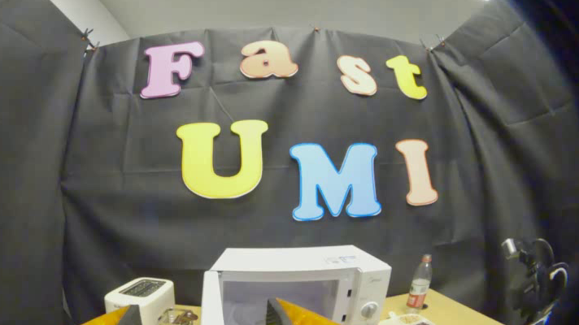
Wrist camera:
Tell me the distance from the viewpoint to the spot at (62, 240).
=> About 66.5 centimetres.
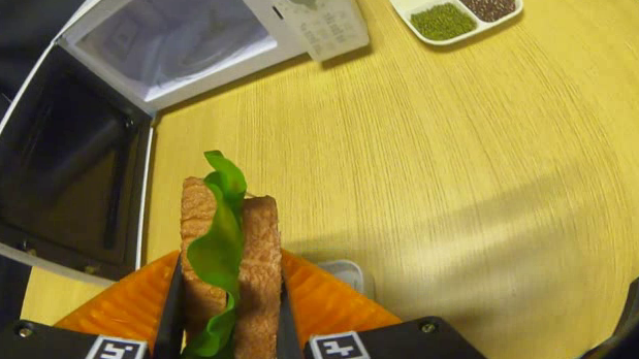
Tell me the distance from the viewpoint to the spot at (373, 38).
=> About 40.7 centimetres.
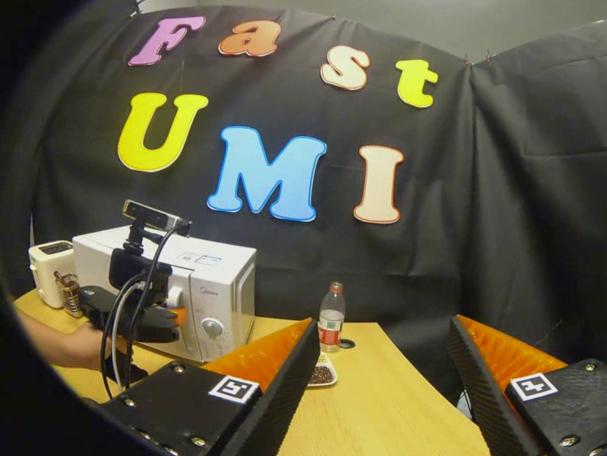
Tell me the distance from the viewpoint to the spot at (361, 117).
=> About 81.9 centimetres.
